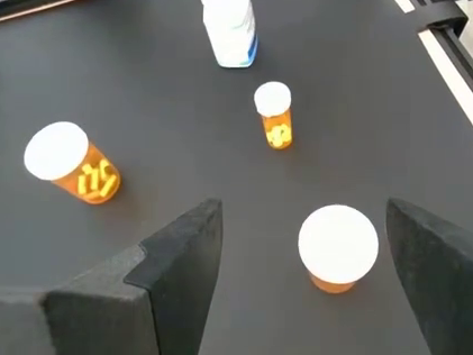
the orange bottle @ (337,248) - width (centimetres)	4.6
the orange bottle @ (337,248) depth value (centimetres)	20.8
